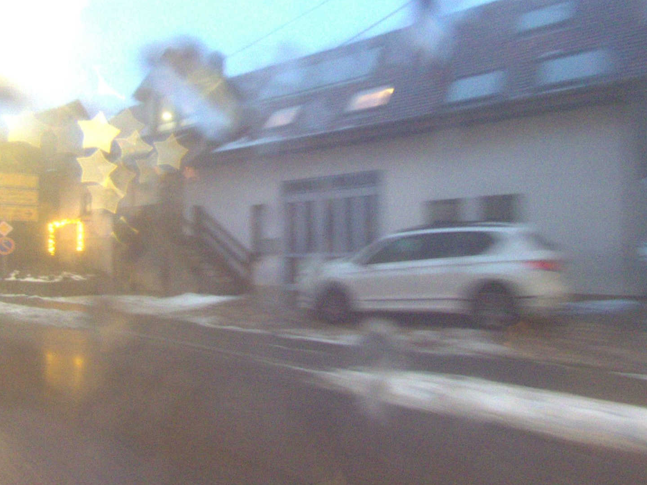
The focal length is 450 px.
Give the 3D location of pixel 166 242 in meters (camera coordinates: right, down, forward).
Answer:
(-4.37, 0.00, 12.30)

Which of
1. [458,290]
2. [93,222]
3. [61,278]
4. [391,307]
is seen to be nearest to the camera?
[458,290]

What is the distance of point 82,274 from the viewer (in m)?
15.3

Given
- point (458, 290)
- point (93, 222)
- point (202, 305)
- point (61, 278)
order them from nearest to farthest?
point (458, 290) → point (202, 305) → point (61, 278) → point (93, 222)

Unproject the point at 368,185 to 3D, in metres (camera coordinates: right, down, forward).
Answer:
(1.09, -1.34, 10.89)

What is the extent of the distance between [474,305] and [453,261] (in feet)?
2.46

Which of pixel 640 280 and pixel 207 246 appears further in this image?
pixel 207 246

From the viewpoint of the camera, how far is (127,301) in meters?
12.2

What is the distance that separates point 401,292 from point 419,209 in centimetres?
314

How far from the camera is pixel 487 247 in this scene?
7.16m

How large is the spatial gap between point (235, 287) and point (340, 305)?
17.3ft

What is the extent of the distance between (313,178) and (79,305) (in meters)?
7.05

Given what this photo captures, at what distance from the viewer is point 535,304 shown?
685 cm

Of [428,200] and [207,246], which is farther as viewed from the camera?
[207,246]

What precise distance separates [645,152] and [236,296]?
9634 millimetres

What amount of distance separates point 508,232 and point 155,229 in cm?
926

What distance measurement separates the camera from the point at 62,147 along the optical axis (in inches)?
802

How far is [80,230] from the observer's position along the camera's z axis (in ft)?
54.4

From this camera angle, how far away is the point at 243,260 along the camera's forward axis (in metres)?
12.7

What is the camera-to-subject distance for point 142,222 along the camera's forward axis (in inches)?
497

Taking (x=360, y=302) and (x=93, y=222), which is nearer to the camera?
(x=360, y=302)

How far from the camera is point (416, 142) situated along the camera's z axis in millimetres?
10341

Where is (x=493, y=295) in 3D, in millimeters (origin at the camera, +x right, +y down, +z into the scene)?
(2608, 788, 7051)
